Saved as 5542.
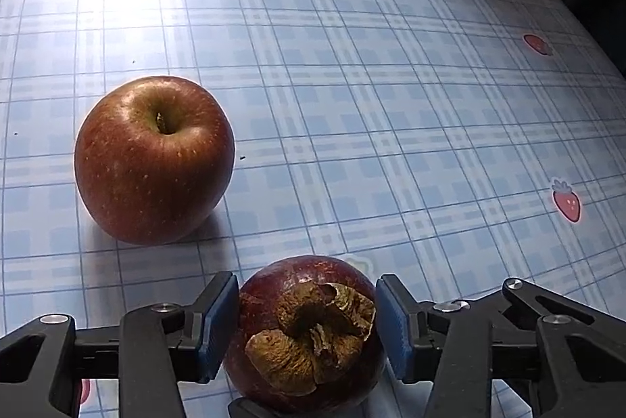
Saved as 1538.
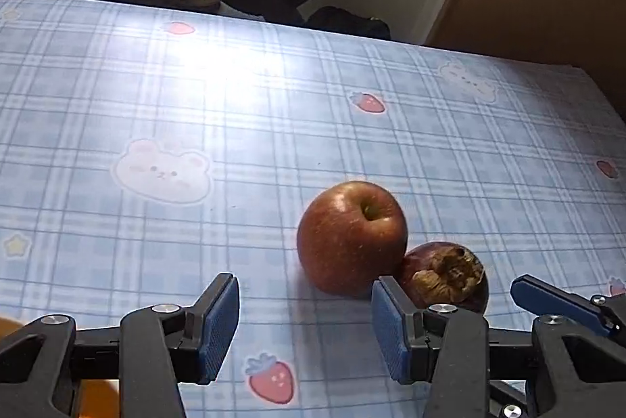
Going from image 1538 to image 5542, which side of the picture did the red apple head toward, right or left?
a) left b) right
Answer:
a) left
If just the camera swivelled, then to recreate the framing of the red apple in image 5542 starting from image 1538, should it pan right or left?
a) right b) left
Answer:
a) right
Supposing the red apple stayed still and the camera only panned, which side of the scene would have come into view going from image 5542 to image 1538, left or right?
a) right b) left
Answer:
b) left
